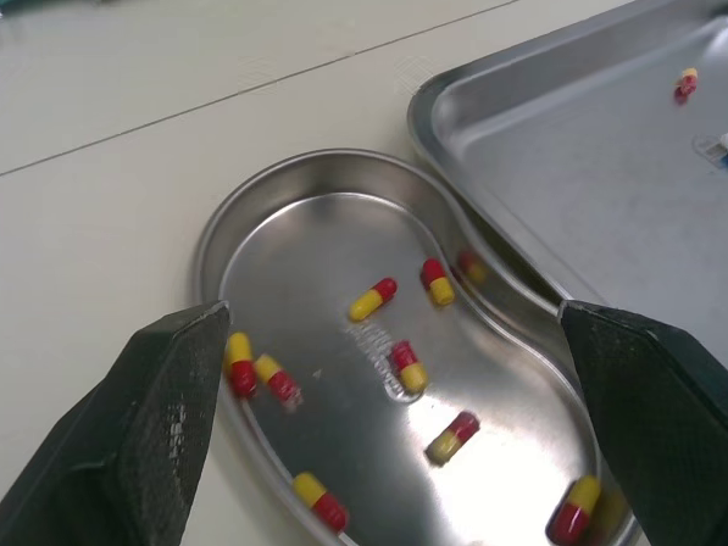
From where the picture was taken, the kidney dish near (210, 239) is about 18.7 cm away.
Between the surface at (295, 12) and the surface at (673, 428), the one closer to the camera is the surface at (673, 428).
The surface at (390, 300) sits 19.7 cm from the camera.
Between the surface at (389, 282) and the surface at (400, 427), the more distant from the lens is the surface at (389, 282).
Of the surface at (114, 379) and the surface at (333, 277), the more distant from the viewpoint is the surface at (333, 277).
